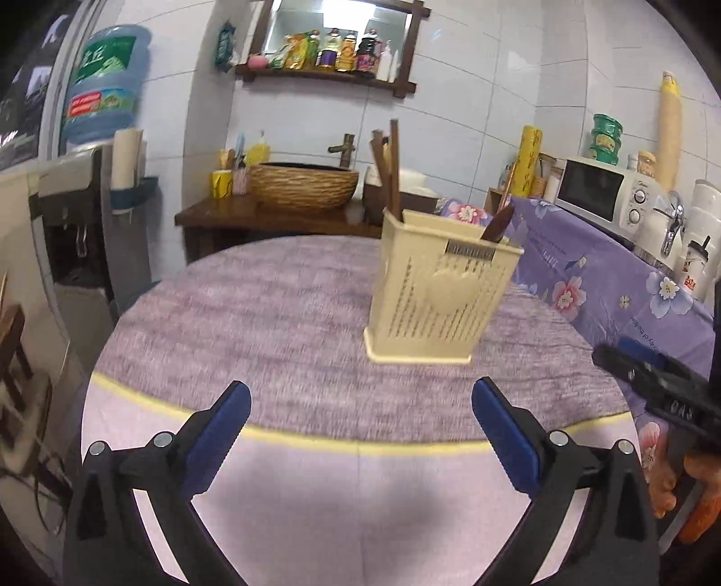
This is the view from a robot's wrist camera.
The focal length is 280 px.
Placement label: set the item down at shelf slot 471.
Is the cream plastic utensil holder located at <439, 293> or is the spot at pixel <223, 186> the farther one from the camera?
Between the spot at pixel <223, 186> and the cream plastic utensil holder located at <439, 293>, the one that lies farther from the camera is the spot at pixel <223, 186>.
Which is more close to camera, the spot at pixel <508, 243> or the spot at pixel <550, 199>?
Weighing the spot at pixel <508, 243> against the spot at pixel <550, 199> for camera distance, the nearer is the spot at pixel <508, 243>.
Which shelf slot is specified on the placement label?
Shelf slot 471.
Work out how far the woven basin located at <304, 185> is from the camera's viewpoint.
From the lens, the woven basin located at <304, 185> is about 73.5 cm away.
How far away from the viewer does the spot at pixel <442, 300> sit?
From where the picture was taken, the spot at pixel <442, 300> is about 26.4 cm away.
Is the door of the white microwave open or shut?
It is shut.
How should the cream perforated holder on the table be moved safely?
Grip it firmly and keep it upright so that the utensils inside do not fall out.
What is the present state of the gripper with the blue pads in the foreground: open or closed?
The gripper is open.
